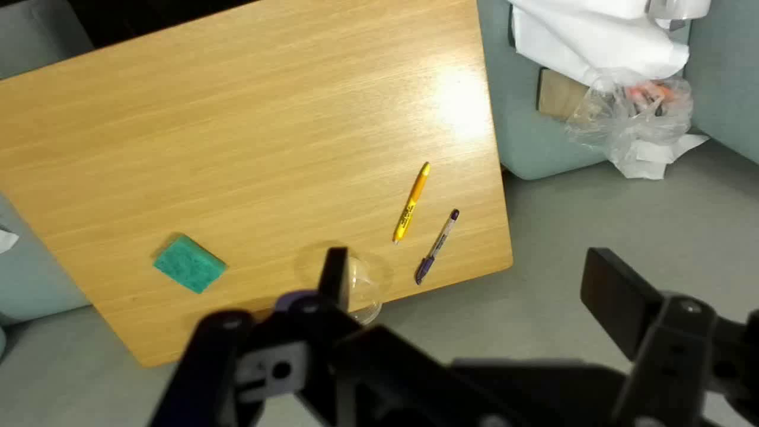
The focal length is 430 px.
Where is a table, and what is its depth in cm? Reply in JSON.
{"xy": [267, 118], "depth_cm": 55.0}
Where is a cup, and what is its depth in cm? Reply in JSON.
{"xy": [364, 292], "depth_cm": 71.6}
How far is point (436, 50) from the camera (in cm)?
53.0
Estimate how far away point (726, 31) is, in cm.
69.1
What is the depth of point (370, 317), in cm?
69.8
